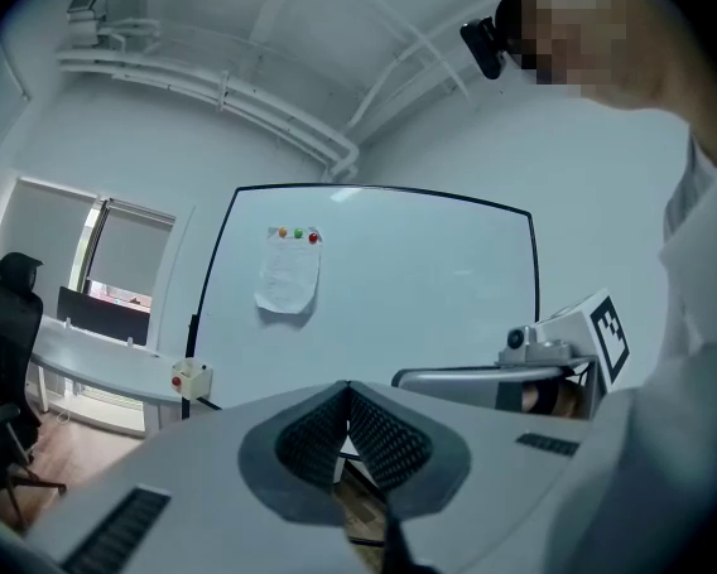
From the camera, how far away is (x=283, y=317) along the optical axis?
1.835ft

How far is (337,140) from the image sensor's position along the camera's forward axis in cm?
145.9

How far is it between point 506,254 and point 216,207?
1783 mm

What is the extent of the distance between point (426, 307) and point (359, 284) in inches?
8.01

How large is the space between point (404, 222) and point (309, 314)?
0.411m

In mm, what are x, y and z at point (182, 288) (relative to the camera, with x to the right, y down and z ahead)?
(-1243, 9, 1040)

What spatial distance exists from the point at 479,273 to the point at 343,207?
1.570ft

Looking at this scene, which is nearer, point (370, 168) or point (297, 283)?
point (297, 283)

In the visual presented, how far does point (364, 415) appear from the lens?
88 millimetres

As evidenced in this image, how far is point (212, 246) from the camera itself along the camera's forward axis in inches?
46.49

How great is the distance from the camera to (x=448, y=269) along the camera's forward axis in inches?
21.44

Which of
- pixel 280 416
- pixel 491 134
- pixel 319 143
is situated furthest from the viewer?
pixel 319 143

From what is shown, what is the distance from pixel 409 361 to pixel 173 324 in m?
1.518

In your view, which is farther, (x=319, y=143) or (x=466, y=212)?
(x=319, y=143)

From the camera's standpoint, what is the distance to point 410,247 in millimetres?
566

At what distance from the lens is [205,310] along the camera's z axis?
589 millimetres

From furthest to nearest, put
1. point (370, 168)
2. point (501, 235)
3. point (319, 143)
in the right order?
point (370, 168)
point (319, 143)
point (501, 235)

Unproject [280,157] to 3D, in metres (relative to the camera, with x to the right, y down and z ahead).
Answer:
(-0.724, -1.253, 1.526)

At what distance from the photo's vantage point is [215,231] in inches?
46.94

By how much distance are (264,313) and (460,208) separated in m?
0.731

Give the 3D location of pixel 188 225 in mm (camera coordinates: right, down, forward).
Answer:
(-1242, -463, 1064)

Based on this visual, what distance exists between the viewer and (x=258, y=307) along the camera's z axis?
1.878 ft

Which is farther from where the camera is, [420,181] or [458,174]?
[420,181]
